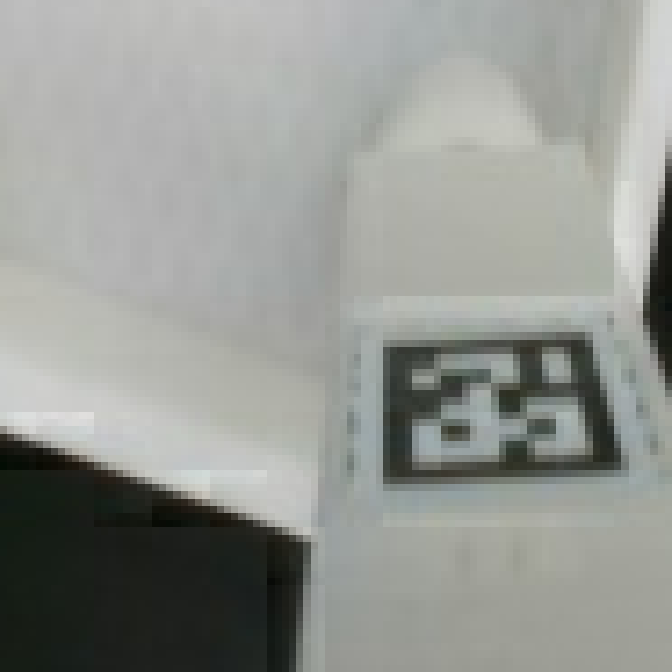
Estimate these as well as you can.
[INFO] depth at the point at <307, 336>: 19.5 centimeters
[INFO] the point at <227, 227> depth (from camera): 19.4 centimeters
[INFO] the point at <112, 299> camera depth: 19.7 centimeters
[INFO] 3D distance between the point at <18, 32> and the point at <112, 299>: 2.8 centimeters
